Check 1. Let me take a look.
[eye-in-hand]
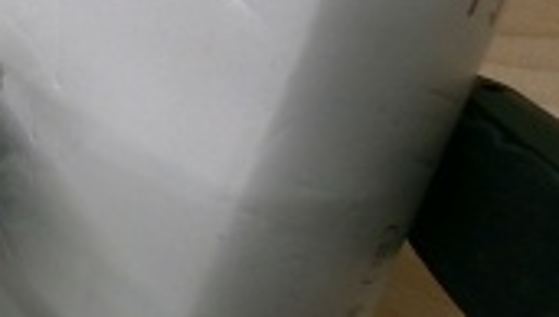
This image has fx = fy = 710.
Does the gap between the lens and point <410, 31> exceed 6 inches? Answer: nope
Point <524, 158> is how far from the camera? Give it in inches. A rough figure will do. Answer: The camera is 3 inches from point <524, 158>.
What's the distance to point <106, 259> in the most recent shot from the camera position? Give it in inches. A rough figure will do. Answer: Looks like 3 inches.
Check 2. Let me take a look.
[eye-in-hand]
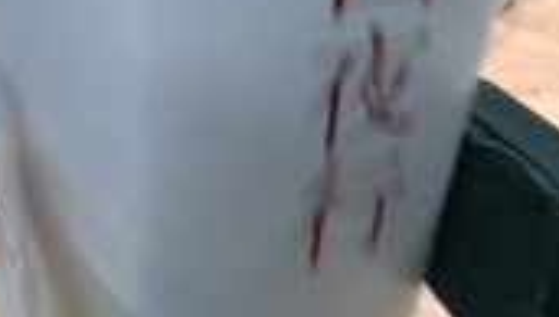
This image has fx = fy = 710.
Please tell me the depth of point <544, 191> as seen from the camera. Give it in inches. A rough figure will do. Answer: About 3 inches.
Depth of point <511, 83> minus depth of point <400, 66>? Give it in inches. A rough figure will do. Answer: By about 12 inches.
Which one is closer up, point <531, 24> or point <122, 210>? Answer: Point <122, 210> is closer.
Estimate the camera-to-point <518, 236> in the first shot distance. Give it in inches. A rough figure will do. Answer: The camera is 3 inches from point <518, 236> in the first shot.
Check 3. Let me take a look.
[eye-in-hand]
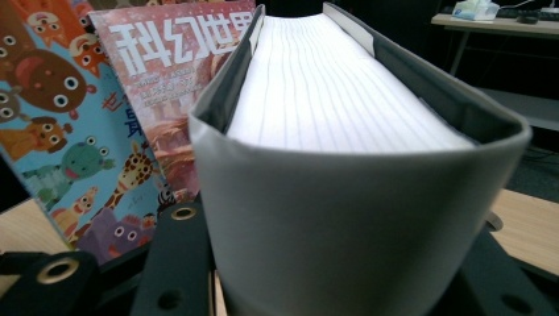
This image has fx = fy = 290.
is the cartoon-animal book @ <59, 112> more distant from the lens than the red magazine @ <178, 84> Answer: nope
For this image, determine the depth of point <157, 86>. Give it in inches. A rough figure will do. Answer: 10 inches from the camera.
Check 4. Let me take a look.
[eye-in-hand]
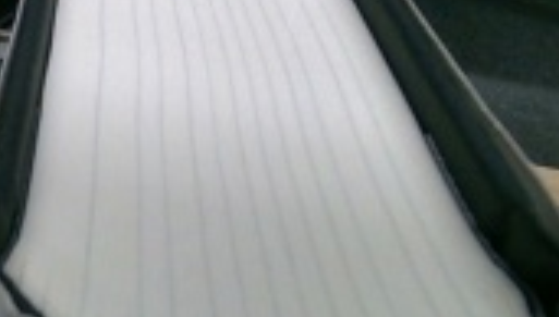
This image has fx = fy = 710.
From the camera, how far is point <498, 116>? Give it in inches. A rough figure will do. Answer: I'd say 60 inches.
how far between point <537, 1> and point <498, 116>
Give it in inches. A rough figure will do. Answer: 21 inches
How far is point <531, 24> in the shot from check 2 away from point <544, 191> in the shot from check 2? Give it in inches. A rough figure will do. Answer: approx 14 inches
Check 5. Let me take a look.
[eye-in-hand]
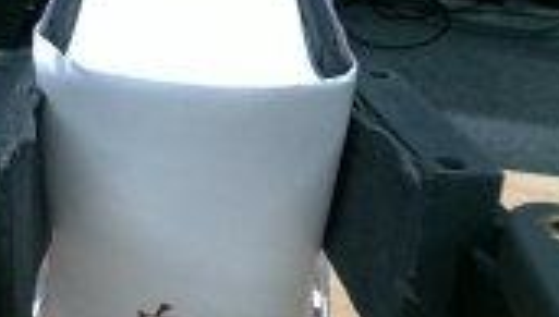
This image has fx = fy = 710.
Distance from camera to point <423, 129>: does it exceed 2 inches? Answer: yep
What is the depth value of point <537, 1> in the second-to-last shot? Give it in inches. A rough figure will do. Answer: That's 75 inches.
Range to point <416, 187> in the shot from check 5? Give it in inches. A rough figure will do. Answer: Its depth is about 3 inches.
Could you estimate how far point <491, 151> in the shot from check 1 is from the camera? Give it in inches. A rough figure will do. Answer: Maybe 3 inches.
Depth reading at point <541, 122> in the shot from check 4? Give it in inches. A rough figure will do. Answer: Maybe 61 inches.
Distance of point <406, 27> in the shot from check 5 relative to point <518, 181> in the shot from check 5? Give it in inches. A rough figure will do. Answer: approx 62 inches
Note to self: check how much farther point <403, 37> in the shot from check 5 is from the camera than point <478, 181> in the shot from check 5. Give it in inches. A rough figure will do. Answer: The gap is 72 inches.
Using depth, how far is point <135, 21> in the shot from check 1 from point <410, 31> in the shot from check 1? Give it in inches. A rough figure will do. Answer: The distance is about 1 inch.
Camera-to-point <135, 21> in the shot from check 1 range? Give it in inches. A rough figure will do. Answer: About 3 inches from the camera.
